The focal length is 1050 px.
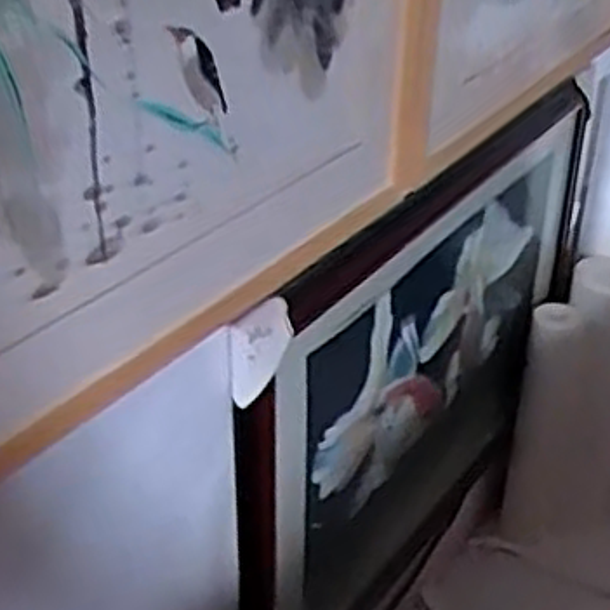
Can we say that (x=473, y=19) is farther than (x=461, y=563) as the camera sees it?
No

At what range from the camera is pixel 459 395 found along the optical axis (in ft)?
5.483

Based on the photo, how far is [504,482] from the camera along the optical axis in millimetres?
1966

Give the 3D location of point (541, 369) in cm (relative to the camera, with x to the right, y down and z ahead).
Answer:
(42.7, 11.5, 186.4)

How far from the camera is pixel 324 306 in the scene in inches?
45.95

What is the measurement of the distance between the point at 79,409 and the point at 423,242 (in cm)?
61.5

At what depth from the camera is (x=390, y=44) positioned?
3.444 ft

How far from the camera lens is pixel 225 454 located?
112.5 cm

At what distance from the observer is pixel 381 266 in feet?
4.104

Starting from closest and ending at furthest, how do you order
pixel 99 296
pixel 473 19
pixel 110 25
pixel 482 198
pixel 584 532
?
1. pixel 110 25
2. pixel 99 296
3. pixel 473 19
4. pixel 482 198
5. pixel 584 532

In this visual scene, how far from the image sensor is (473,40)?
1220mm

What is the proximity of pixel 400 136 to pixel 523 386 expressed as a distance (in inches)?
34.65

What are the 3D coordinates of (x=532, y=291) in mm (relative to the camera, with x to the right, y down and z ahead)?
(405, -25, 1850)

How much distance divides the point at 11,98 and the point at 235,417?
474mm

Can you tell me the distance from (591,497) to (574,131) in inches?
28.67

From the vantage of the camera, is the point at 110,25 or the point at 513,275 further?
the point at 513,275

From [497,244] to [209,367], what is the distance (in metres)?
0.796

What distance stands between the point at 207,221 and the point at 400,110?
31.7 centimetres

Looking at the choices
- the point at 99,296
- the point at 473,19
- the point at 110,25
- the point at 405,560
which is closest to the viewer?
the point at 110,25

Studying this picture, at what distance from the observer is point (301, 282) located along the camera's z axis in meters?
1.121

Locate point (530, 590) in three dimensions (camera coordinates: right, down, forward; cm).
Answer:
(45.6, 57.5, 205.0)

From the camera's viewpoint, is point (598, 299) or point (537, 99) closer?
point (537, 99)

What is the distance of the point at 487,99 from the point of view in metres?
1.367
